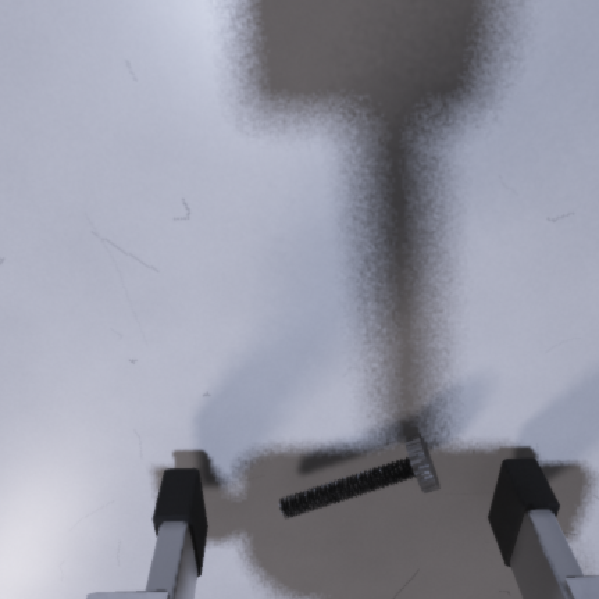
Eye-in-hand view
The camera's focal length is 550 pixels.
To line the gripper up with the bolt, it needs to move 4 mm to the right.
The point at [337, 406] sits 27 mm from the gripper's fingertips.
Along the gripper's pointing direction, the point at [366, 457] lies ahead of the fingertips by 6 mm.
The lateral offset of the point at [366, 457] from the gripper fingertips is 5 mm to the right.
